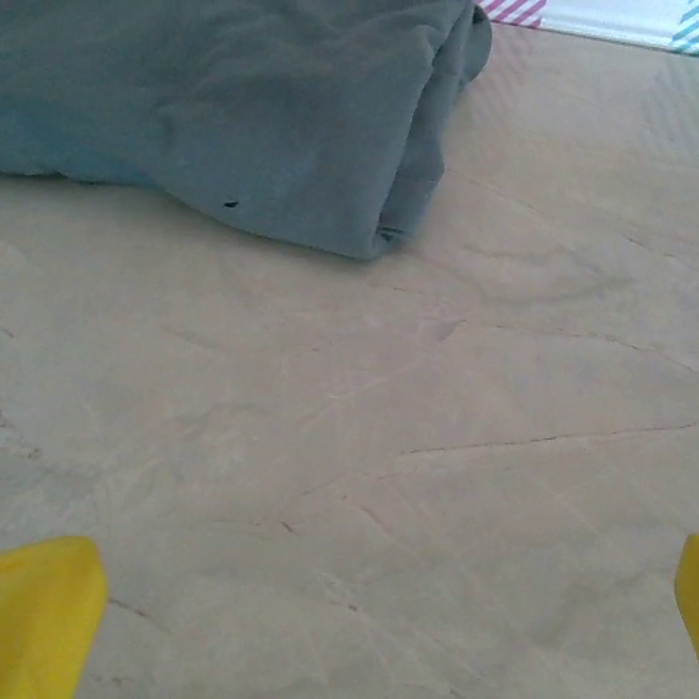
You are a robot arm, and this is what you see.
**What's the spacing between the jaw tips and the grey fabric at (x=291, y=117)? Round it. Spell it out.**
Sixteen centimetres

